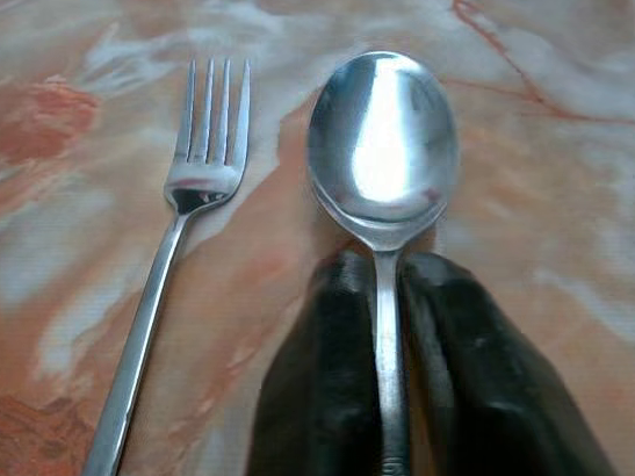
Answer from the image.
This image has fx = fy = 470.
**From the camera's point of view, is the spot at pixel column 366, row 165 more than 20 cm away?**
no

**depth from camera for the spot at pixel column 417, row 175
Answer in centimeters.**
about 12.5 cm

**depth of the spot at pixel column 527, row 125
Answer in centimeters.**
about 14.4 cm

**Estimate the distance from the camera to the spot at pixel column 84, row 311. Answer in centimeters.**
about 11.6 cm

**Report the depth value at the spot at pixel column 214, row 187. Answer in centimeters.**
about 13.5 cm

